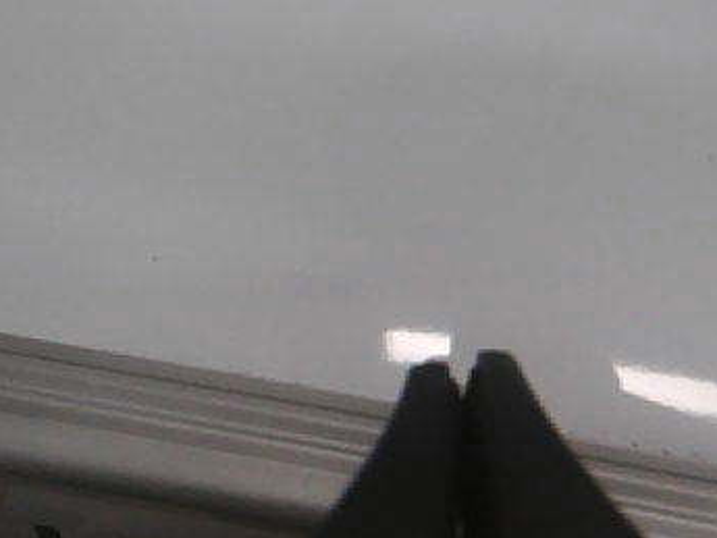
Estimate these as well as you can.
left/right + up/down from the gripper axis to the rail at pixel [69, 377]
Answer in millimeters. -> Left: 95 mm, down: 65 mm
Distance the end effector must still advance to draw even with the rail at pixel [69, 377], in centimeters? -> 11.4 cm
